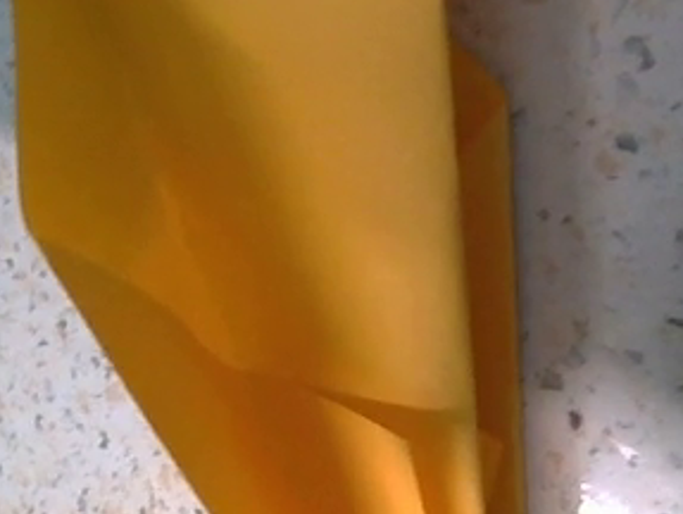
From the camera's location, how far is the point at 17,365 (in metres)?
0.208

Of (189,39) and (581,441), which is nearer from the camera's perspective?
(581,441)

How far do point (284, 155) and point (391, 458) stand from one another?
49mm

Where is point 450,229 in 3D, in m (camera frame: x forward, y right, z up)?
(0.121, 0.014, 0.004)

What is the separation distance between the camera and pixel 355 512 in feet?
0.472

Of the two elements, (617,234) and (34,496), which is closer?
(617,234)

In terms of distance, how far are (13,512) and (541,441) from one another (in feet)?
0.468

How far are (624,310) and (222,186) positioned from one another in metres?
0.073

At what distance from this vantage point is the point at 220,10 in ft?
0.497

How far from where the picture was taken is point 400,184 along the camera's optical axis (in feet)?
0.432

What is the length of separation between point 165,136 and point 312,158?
38 millimetres

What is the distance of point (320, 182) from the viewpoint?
0.465ft

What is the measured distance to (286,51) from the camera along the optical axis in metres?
0.144

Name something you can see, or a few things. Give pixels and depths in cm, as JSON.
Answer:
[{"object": "paper", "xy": [270, 139], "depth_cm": 14.7}]

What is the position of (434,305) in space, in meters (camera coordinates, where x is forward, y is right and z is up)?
(0.128, 0.013, -0.007)

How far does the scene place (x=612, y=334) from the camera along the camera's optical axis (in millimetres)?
114

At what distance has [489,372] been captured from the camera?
126mm
